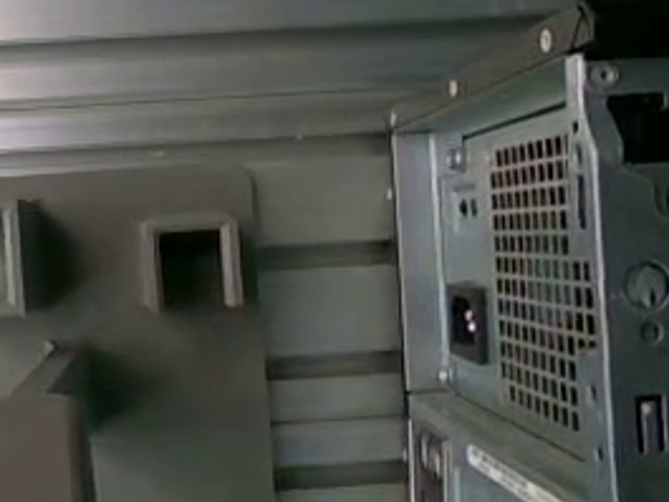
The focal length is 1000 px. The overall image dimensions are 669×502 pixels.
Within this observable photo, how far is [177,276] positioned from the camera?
0.346 metres

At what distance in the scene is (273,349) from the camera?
36.7 centimetres

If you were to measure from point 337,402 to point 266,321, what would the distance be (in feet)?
0.127

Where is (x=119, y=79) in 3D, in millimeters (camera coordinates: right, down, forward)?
(-78, -62, 356)

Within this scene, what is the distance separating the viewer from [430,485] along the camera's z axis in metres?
0.345

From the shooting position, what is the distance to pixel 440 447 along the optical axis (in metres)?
0.324

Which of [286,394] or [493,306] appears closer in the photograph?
[493,306]

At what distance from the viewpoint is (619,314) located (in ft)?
0.674

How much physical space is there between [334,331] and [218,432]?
0.056m

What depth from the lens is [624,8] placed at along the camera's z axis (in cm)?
20.4

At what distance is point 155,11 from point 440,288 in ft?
0.466

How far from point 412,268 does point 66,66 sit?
14.3cm

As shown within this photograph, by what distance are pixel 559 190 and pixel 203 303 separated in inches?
5.64

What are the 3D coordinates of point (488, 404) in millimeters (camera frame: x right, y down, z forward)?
(46, 47, 323)

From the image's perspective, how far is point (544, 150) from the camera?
0.267 meters

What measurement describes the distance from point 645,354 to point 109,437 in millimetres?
204

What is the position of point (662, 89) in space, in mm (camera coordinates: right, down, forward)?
(64, -32, 211)

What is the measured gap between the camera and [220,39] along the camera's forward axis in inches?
14.25

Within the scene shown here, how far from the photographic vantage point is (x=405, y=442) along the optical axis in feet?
1.231
